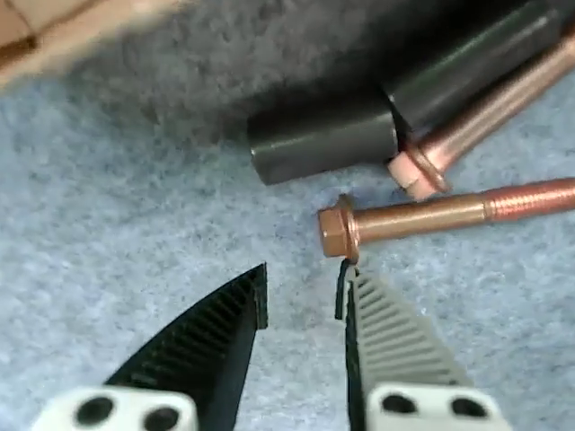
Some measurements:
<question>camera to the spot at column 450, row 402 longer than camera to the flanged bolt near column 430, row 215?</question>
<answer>No.</answer>
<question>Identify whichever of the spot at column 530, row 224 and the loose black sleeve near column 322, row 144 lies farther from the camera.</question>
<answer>The spot at column 530, row 224.</answer>
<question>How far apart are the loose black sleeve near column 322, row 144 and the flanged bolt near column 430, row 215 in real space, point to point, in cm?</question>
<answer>Roughly 3.6 centimetres.</answer>
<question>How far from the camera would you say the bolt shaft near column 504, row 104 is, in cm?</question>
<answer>Roughly 8.6 centimetres.</answer>
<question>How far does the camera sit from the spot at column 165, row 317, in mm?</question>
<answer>Roughly 142 millimetres.</answer>
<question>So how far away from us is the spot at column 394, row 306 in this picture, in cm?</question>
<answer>Roughly 10.3 centimetres.</answer>
